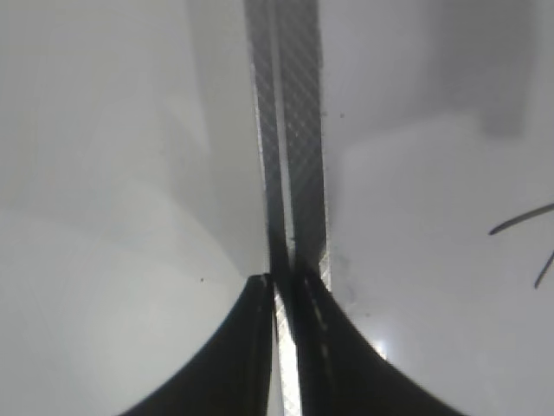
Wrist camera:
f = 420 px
Looking through the camera, the spot at pixel (x=115, y=129) is about 11 centimeters away.
The z-distance from the camera to the spot at pixel (x=246, y=204) is 12 centimeters.
From the viewpoint of this photo, the spot at pixel (x=451, y=395) is 14 centimeters away.
Along the camera's viewing axis, the spot at pixel (x=125, y=333) is 14 centimeters out.
